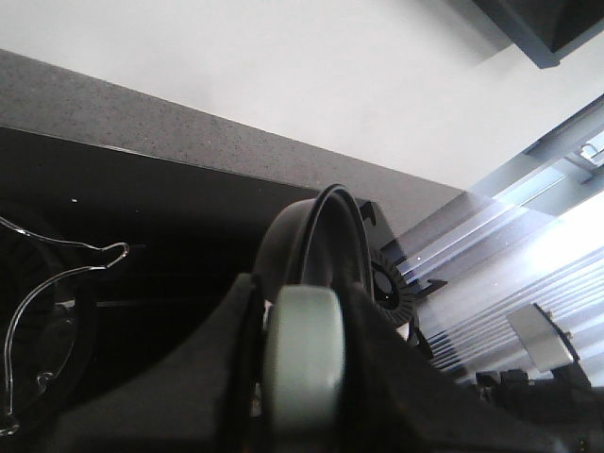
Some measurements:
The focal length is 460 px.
Of point (x=60, y=24) and point (x=505, y=66), the more remote from the camera is point (x=505, y=66).
Of point (x=140, y=179) and point (x=568, y=109), the more remote from the camera is point (x=568, y=109).
Of point (x=20, y=301) and point (x=219, y=367), the more remote from the camera is point (x=20, y=301).
By my estimate, point (x=120, y=190) is 438mm from the camera.
Point (x=505, y=66) and point (x=120, y=190) are 616mm apart.
distance from point (x=219, y=367) to point (x=140, y=179) is roughly 417mm
